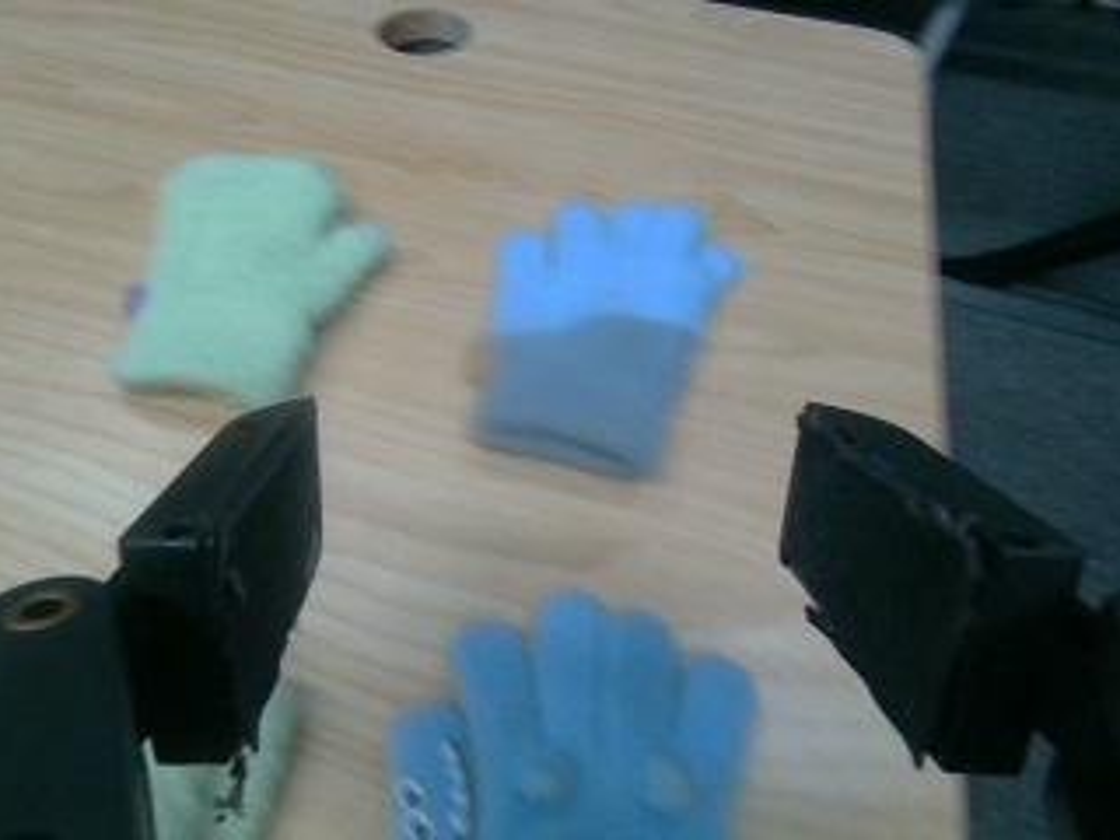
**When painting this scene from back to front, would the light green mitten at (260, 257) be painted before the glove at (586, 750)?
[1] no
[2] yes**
[2]

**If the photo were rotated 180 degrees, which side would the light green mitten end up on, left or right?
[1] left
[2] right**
[2]

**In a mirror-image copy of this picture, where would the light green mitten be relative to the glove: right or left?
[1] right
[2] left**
[1]

